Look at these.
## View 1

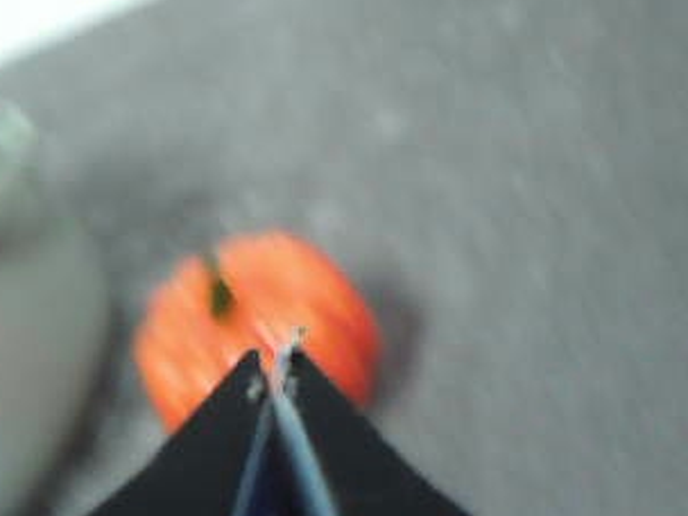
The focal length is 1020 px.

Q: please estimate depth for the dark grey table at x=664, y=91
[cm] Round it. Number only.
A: 41
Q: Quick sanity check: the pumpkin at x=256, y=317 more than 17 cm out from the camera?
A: Yes.
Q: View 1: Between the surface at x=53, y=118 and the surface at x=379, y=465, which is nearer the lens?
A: surface at x=379, y=465
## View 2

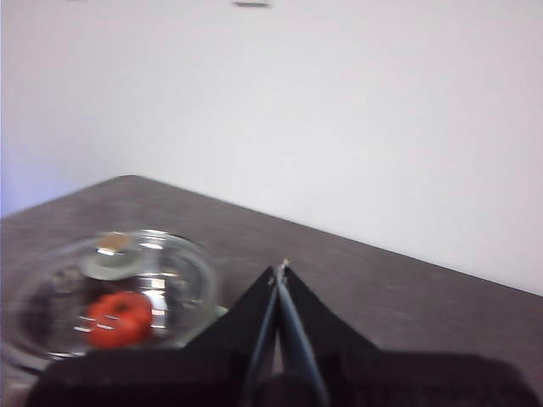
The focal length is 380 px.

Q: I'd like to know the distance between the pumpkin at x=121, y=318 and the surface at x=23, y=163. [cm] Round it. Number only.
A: 117
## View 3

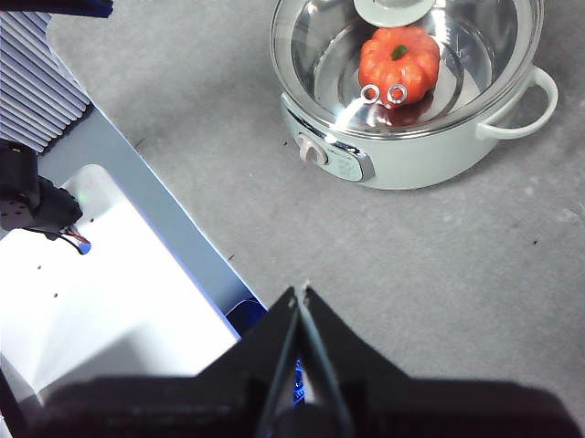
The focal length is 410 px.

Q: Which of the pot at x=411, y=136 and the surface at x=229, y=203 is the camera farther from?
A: surface at x=229, y=203
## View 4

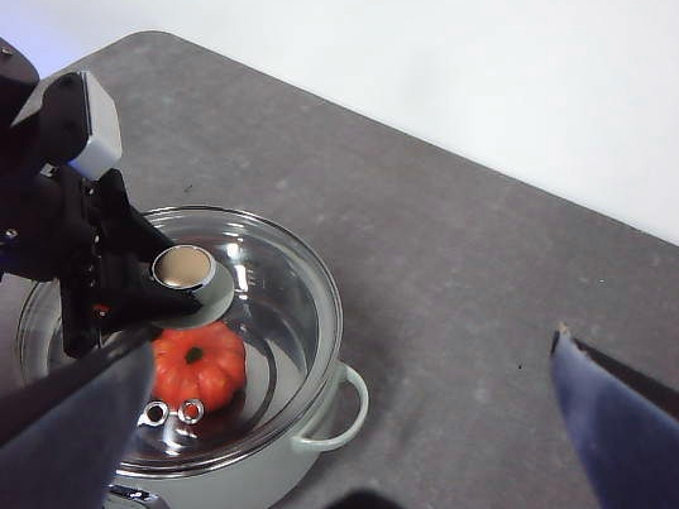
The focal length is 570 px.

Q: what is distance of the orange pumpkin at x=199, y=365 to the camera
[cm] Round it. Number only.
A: 45
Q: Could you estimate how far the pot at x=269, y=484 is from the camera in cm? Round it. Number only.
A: 43
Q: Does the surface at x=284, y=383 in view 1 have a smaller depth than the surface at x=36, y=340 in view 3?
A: Yes.
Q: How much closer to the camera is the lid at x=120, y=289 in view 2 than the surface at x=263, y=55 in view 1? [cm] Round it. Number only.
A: 14
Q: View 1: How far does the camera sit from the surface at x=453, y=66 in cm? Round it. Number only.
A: 50
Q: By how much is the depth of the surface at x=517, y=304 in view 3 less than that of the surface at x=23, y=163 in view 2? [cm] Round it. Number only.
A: 94
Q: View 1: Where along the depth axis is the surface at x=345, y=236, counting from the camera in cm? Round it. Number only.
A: 44
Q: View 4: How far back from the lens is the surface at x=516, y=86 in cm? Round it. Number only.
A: 71
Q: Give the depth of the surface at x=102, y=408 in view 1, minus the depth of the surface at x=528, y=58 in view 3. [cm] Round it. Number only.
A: 9
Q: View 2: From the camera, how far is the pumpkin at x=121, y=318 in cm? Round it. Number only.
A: 45
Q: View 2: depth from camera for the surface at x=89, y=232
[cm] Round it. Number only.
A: 82
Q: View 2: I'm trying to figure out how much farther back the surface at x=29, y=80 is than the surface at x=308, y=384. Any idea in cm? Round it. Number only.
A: 108
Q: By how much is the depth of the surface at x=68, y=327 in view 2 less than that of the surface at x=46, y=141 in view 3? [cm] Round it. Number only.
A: 109
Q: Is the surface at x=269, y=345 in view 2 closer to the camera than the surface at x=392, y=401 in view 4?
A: Yes.
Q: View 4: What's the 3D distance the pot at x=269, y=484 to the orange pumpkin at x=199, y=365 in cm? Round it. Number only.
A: 10
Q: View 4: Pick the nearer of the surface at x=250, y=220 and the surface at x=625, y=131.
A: surface at x=250, y=220
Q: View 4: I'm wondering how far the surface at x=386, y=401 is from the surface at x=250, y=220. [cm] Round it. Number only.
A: 22
